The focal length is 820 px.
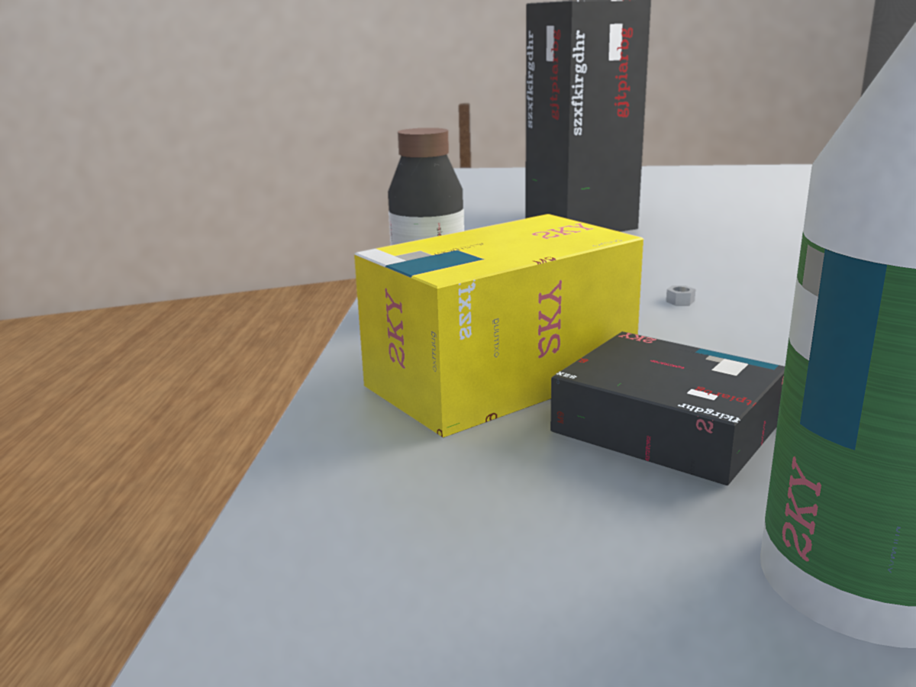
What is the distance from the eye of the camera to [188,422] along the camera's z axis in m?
2.130

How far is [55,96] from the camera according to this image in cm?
274.0

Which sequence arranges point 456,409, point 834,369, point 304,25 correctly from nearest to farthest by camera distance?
point 834,369 < point 456,409 < point 304,25

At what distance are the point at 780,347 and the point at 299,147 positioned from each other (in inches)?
110.24

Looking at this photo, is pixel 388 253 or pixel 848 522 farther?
pixel 388 253

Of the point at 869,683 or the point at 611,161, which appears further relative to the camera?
the point at 611,161

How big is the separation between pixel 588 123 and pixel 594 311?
0.309 meters

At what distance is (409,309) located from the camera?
14.33 inches

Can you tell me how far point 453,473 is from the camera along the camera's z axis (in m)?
0.339

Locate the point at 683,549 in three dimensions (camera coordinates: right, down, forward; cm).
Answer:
(7.9, 7.2, 28.7)

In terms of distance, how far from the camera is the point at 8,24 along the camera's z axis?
2629mm

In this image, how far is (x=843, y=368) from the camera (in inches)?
8.80

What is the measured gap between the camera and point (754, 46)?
3.497m

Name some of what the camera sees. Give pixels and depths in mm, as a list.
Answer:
- box (586,110): 657 mm

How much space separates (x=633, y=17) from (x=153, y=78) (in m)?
2.556

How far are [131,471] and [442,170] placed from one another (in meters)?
1.659

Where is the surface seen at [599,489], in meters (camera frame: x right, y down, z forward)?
(0.056, 0.058, 0.325)

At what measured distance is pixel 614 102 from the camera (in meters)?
0.665
